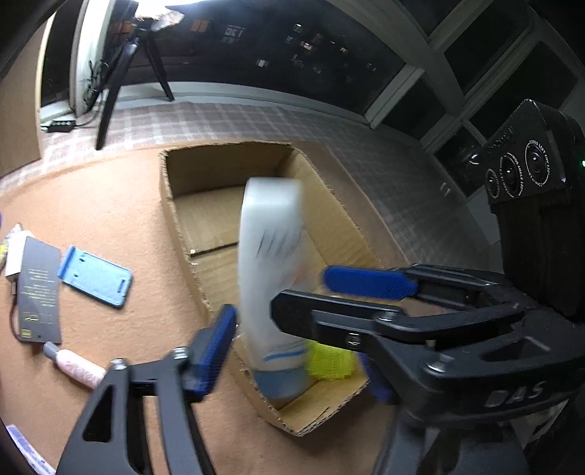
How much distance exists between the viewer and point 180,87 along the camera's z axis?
0.33 metres

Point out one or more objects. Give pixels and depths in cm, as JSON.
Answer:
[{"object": "white bottle", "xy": [272, 263], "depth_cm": 12.3}]

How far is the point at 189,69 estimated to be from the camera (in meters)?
0.32

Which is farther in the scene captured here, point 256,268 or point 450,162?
point 450,162

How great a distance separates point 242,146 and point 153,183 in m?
0.12

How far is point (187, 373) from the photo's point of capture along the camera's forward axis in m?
0.07

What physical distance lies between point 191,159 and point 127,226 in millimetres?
96

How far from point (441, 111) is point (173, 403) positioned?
1439 millimetres

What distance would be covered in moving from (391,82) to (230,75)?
57.1 centimetres

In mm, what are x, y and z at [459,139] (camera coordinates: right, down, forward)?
(998, -652, 956)

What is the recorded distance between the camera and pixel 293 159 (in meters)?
0.27

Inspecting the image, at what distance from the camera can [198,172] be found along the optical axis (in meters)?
0.22

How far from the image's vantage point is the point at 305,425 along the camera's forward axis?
115 mm

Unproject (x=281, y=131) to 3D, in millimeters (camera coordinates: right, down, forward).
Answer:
(-24, -234, 409)

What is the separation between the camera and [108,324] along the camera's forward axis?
5.28 inches

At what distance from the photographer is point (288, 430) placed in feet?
0.35

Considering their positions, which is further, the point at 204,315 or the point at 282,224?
the point at 204,315

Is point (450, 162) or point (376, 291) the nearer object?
point (376, 291)
